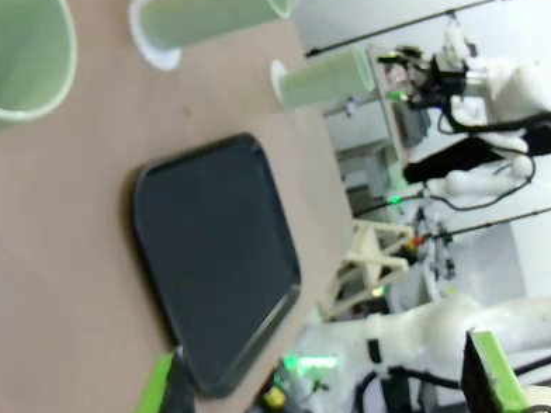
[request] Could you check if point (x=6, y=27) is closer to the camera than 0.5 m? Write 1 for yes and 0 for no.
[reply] 1
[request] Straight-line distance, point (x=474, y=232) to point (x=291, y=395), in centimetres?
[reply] 197.3 cm.
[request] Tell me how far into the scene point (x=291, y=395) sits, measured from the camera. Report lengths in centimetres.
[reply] 93.9 cm.
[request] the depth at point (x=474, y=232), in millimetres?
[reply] 2607 mm.
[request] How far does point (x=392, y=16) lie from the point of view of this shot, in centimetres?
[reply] 262.5 cm.
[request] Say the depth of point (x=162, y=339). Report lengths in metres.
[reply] 0.484 m.
